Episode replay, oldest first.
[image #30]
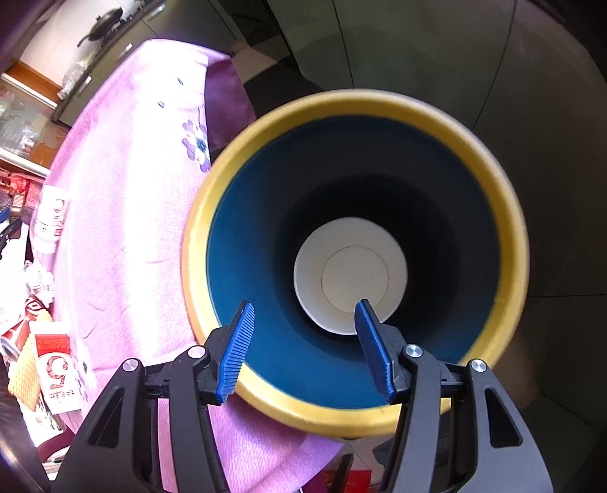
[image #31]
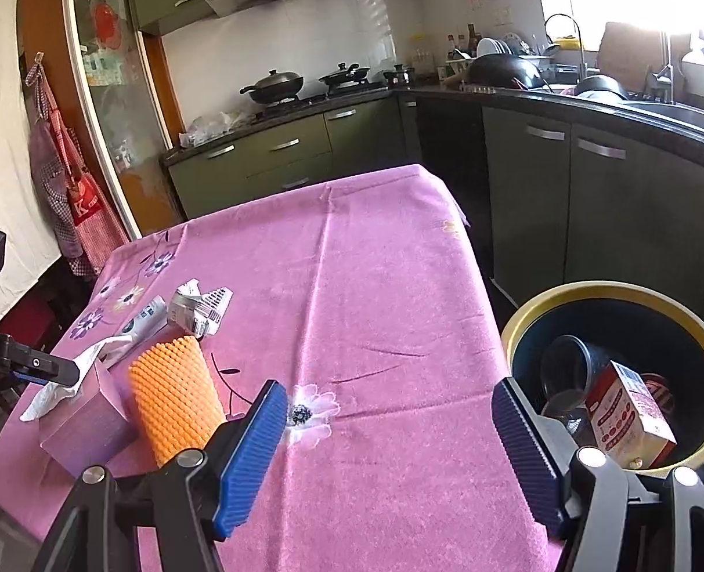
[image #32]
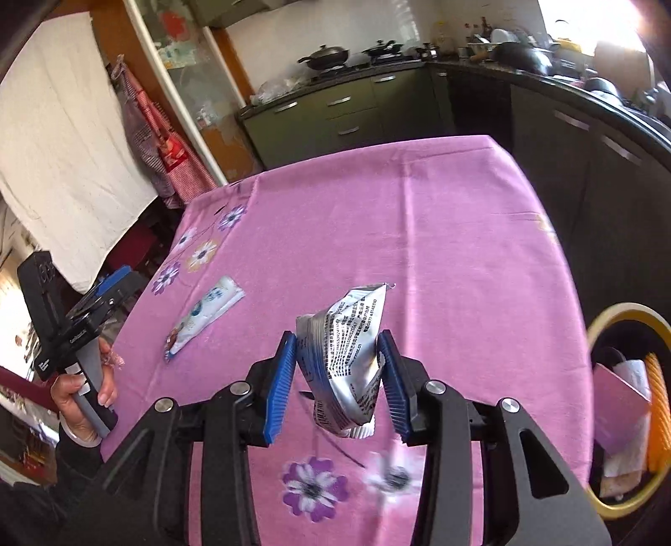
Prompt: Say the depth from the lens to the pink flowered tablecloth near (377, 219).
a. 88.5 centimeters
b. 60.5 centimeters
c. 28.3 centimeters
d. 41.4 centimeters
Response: c

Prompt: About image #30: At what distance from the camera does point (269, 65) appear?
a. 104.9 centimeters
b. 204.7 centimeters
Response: a

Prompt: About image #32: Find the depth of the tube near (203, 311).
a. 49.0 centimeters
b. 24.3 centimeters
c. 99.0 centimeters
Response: b

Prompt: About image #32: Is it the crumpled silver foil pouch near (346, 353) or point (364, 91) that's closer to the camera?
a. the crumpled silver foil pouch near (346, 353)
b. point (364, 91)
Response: a

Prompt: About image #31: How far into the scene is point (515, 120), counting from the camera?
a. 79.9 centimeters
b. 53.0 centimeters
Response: a

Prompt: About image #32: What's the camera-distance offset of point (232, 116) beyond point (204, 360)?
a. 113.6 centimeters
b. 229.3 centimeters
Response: a

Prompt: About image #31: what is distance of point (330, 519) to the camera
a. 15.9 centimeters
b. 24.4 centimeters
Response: a

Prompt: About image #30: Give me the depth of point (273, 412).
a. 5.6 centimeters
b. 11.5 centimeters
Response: b

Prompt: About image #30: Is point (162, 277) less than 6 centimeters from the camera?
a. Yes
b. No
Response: b

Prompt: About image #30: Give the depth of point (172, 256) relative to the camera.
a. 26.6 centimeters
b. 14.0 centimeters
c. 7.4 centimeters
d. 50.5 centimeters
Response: b

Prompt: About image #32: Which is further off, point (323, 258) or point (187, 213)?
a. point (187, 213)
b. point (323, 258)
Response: a

